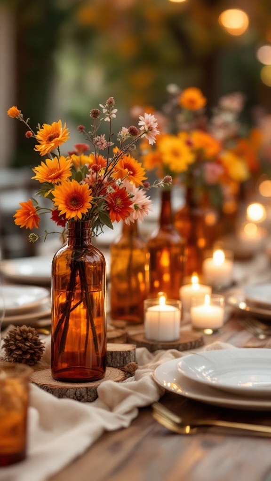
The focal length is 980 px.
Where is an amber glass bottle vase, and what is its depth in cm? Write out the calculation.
Pixel: (78, 308)
Edge pixels: (78, 221), (78, 381)
Size in pixels = 381 − 221 = 160 px
Actual size ≈ 21.7 cm
Depth = focal length × actual size ÷ size in pixels = 980 × 21.7 ÷ 160 = 132.9 cm
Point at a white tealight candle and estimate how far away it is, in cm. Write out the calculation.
Pixel: (162, 321)
Edge pixels: (162, 296), (162, 341)
Size in pixels = 341 − 296 = 45 px
Actual size ≈ 7.2 cm
Depth = focal length × actual size ÷ size in pixels = 980 × 7.2 ÷ 45 = 156.8 cm
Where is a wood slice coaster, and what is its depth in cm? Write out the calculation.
Pixel: (74, 387)
Edge pixels: (32, 382), (126, 378)
Size in pixels = √((126 − 32)² + (382 − 378)²) = 94 px
Actual size ≈ 12.5 cm
Depth = focal length × actual size ÷ size in pixels = 980 × 12.5 ÷ 94 = 130.3 cm
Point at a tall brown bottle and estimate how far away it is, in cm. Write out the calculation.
Pixel: (167, 253)
Edge pixels: (167, 190), (167, 296)
Size in pixels = 296 − 190 = 106 px
Actual size ≈ 19.6 cm
Depth = focal length × actual size ÷ size in pixels = 980 × 19.6 ÷ 106 = 181.2 cm
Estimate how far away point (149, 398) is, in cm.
126.7
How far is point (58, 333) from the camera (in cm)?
132.4
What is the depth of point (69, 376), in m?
1.318
